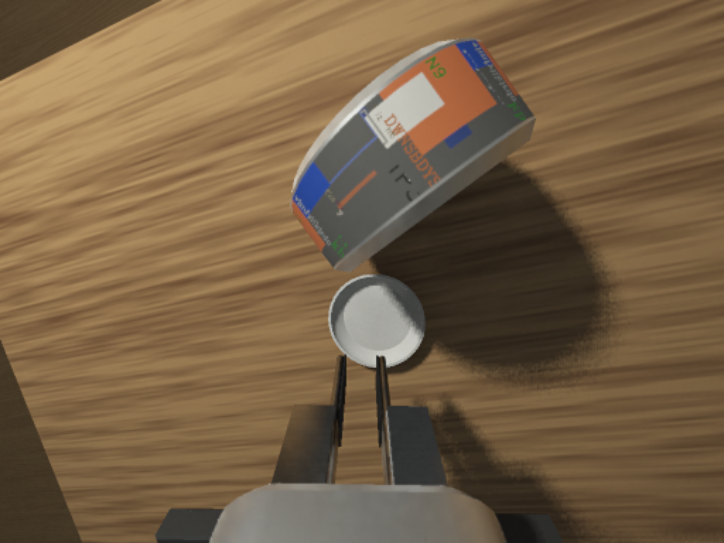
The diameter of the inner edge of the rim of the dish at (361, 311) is 5.2 centimetres.
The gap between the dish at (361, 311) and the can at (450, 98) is 1.6 centimetres.
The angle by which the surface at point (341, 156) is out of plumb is 75°.
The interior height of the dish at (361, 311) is 0.6 centimetres.
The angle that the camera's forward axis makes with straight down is 14°.
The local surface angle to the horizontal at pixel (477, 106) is 29°.
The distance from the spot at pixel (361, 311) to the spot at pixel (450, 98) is 11.8 centimetres.
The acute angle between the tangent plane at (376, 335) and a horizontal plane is 0°.
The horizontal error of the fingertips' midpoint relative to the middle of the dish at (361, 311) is 1.0 centimetres.
